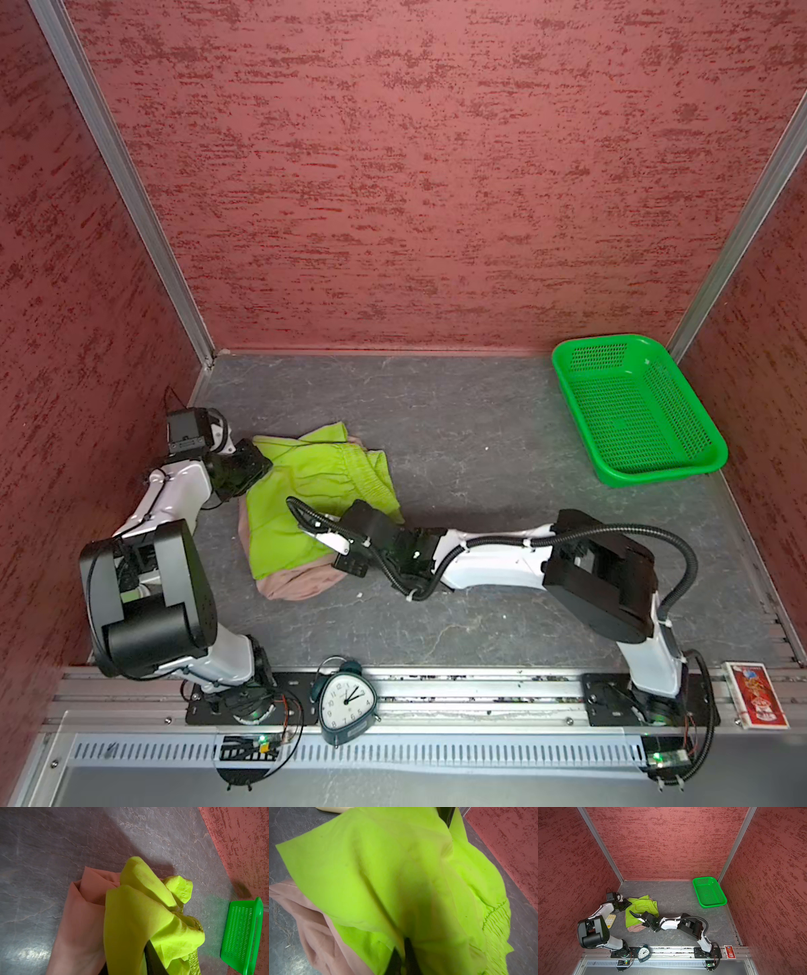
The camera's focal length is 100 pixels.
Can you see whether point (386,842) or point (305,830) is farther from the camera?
point (305,830)

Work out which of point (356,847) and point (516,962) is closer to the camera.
point (356,847)

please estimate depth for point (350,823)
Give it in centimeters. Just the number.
9.8

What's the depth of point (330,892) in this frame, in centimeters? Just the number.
8.9

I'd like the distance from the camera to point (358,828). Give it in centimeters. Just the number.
9.7

